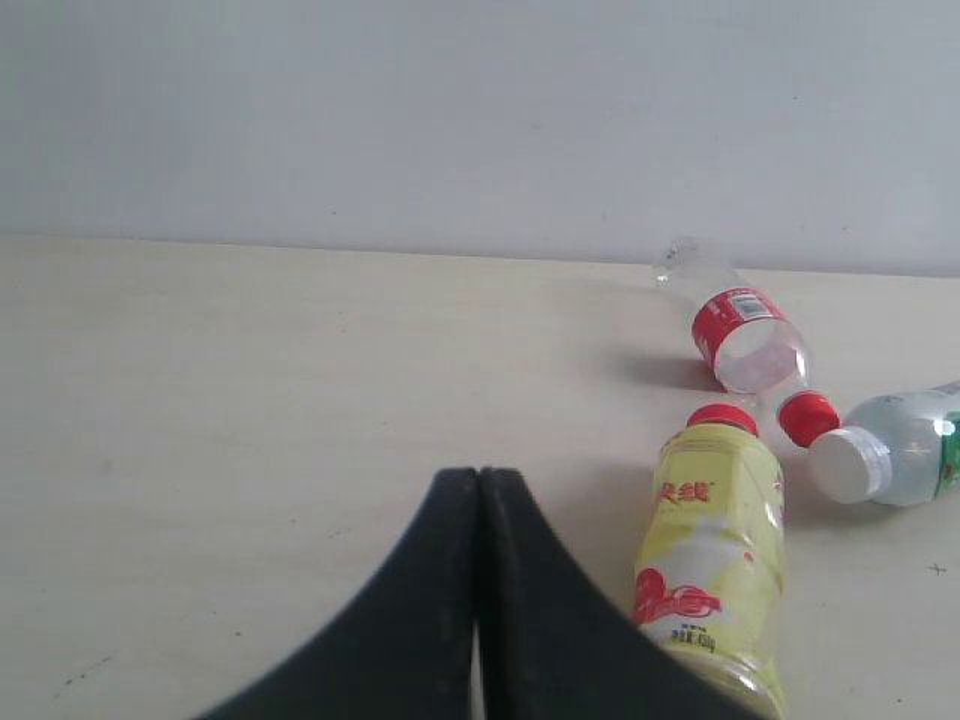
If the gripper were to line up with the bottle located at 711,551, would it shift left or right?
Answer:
right
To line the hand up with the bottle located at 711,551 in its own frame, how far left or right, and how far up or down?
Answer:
right 3.8 inches and down 4.9 inches
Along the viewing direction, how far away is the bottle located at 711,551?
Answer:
12.2 inches
